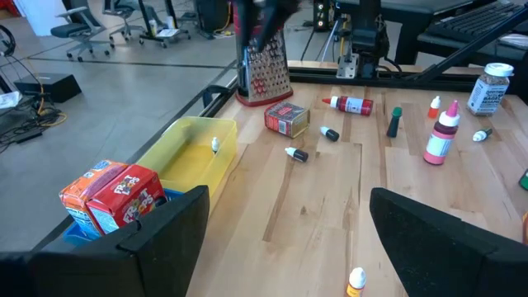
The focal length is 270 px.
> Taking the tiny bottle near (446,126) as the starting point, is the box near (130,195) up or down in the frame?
down
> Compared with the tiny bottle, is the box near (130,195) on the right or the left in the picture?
left
